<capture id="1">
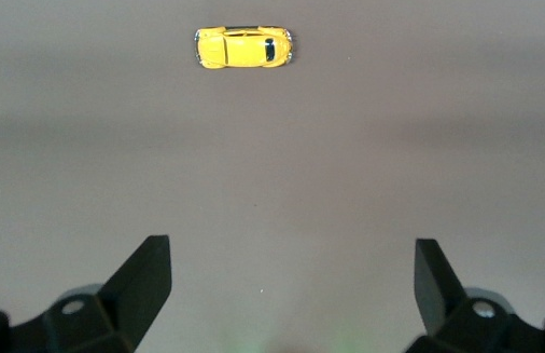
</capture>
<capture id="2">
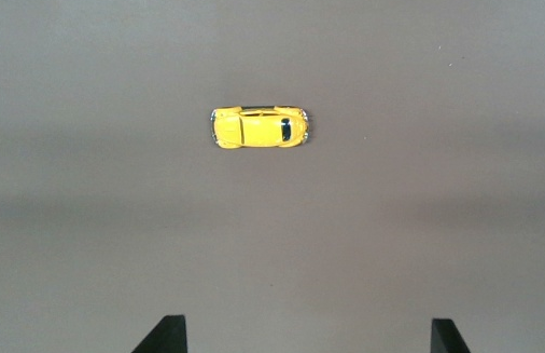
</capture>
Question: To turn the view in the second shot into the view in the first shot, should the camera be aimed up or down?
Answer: down

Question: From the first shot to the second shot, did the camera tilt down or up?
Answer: up

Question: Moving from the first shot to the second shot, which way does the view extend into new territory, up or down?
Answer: up

